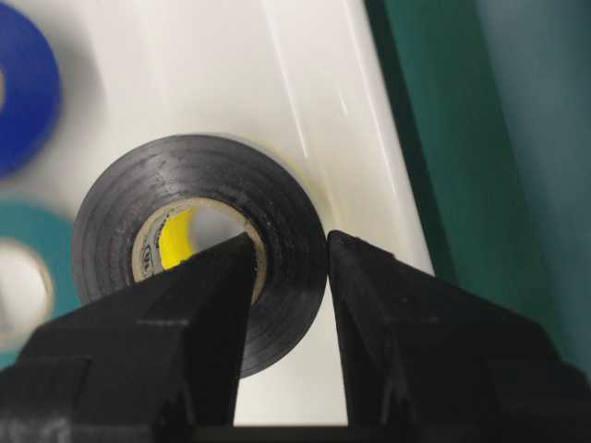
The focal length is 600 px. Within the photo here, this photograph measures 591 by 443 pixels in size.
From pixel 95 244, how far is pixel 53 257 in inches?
2.51

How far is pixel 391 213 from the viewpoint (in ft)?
0.811

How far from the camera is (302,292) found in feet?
0.528

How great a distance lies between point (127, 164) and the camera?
0.155 m

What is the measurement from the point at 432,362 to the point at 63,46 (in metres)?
0.217

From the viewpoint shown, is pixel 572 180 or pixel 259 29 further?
pixel 572 180

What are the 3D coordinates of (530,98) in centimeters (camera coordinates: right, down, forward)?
(12.0, -6.6, 30.1)

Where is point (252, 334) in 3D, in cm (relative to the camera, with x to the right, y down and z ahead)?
(-1.1, 2.8, 16.3)

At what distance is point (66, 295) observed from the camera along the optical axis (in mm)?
212

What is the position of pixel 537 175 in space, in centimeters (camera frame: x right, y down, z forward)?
(12.5, -2.8, 30.4)

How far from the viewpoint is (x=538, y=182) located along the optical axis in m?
0.304

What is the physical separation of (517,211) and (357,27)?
13.3cm

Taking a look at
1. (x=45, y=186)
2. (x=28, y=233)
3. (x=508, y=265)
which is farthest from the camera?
(x=508, y=265)

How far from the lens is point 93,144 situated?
0.793 feet

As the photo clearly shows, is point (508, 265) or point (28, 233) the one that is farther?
point (508, 265)

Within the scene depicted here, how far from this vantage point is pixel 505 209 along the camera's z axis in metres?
0.304

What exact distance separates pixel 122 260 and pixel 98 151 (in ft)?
0.323

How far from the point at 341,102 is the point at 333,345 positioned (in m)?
0.106

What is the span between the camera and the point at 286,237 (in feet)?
0.520

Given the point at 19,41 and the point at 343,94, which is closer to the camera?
the point at 19,41

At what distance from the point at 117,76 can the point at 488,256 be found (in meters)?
0.193

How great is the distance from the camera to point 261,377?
0.839 feet

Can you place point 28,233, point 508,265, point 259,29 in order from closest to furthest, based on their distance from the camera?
point 28,233 → point 259,29 → point 508,265
